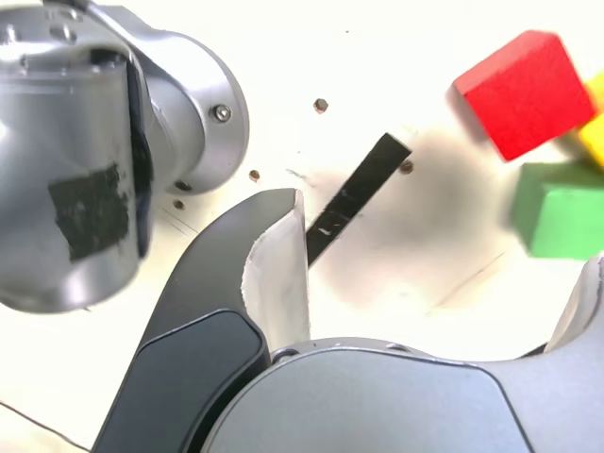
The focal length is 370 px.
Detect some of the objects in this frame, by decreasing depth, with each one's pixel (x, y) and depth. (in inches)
1. black tape strip: [387, 155]; 8.9 in
2. green block: [558, 210]; 7.1 in
3. yellow block: [592, 134]; 6.8 in
4. red block: [528, 92]; 6.1 in

